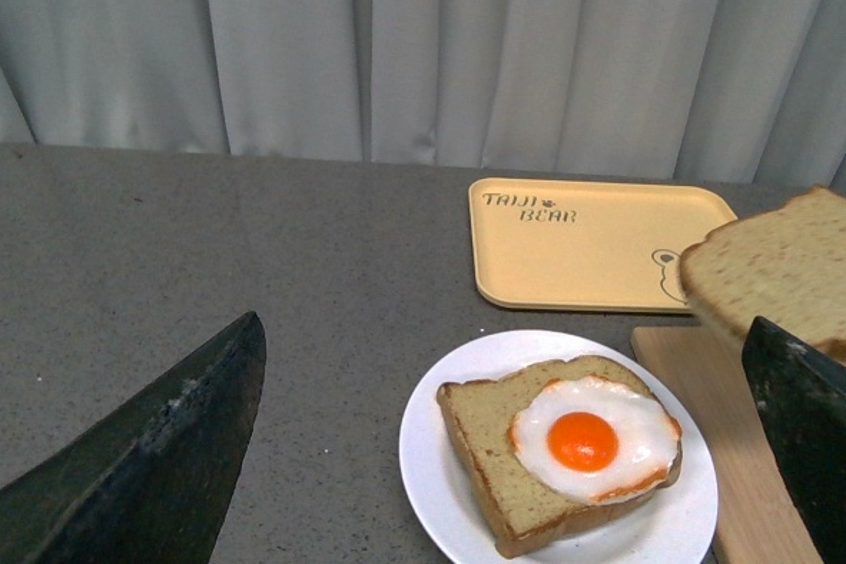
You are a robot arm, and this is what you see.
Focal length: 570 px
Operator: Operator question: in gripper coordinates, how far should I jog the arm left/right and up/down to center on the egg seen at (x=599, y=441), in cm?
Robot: It's 7.9 centimeters to the right and 20.2 centimeters down in the gripper's frame.
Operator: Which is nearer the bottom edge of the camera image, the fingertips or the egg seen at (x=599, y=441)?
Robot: The egg seen at (x=599, y=441) is closer to the bottom edge than the fingertips.
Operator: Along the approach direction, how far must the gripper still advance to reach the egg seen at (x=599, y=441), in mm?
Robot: 146 millimeters.
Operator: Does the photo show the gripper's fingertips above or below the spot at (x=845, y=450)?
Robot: The gripper's fingertips appear above the spot at (x=845, y=450) in the photo.
